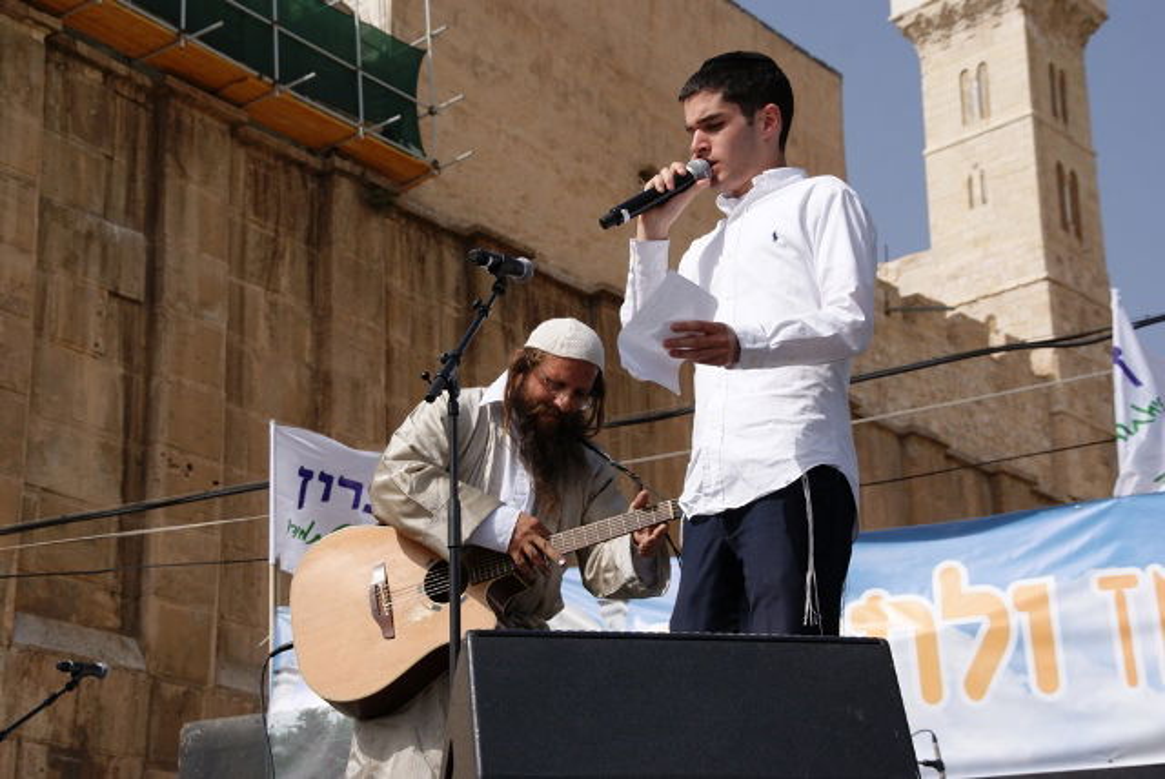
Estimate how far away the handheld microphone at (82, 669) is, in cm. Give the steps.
Edge pixels: (56, 668), (108, 671)
Physical size across the view ~ 15.2 cm
Apparent size = sqrt((108 - 56)**2 + (671 - 668)**2) = 52 px
Focal length ~ 2170 px
Depth = focal length * physical size / apparent size = 2170 * 15.2 / 52 = 634.3 cm
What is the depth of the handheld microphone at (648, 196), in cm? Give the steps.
Edge pixels: (602, 228), (709, 162)
Physical size across the view ~ 24.9 cm
Apparent size = sqrt((709 - 602)**2 + (228 - 162)**2) = 126 px
Depth = focal length * physical size / apparent size = 2170 * 24.9 / 126 = 428.8 cm
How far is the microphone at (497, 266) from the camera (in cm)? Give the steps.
Edge pixels: (468, 258), (534, 270)
Physical size across the view ~ 14.4 cm
Apparent size = sqrt((534 - 468)**2 + (270 - 258)**2) = 67 px
Depth = focal length * physical size / apparent size = 2170 * 14.4 / 67 = 466.4 cm
